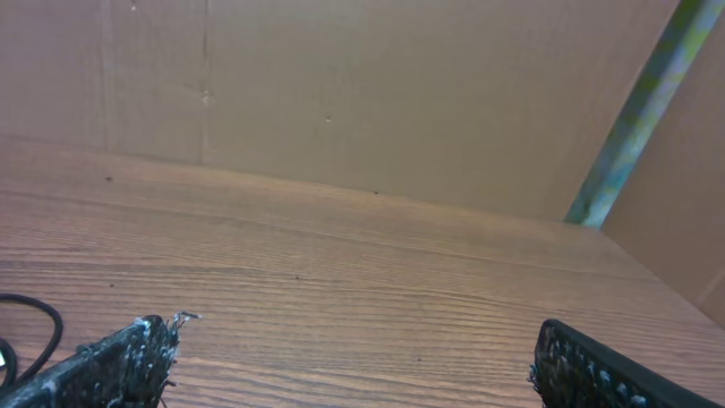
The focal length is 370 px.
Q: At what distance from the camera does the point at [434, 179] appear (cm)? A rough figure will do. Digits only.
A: 65
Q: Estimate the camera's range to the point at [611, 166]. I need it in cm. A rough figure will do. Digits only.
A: 66
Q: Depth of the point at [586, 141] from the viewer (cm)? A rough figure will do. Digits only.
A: 63
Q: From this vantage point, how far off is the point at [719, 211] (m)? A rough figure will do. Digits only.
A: 0.50
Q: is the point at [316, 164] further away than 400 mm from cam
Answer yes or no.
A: yes
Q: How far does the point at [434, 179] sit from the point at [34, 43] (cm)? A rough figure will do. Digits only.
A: 64
